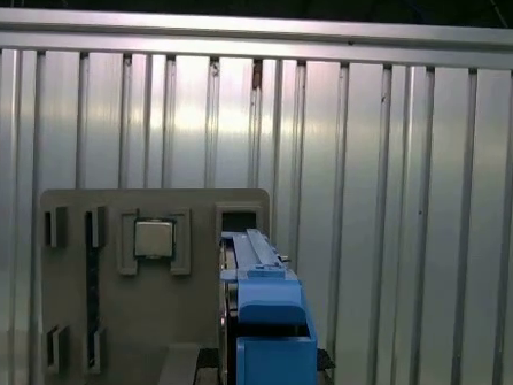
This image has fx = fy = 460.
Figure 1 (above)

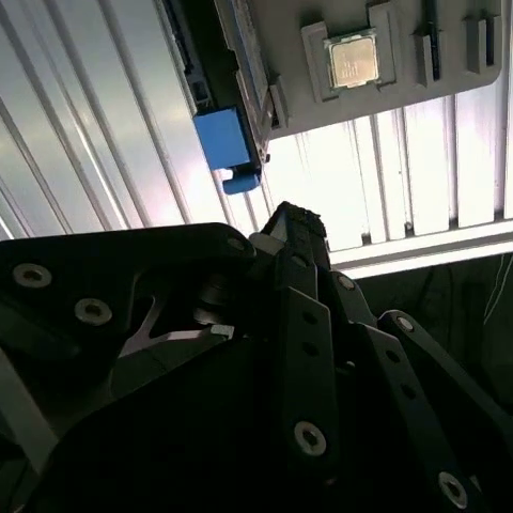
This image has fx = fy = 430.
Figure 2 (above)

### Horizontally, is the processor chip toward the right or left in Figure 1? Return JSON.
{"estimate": "left"}

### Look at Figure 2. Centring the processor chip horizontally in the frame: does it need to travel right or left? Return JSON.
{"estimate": "left"}

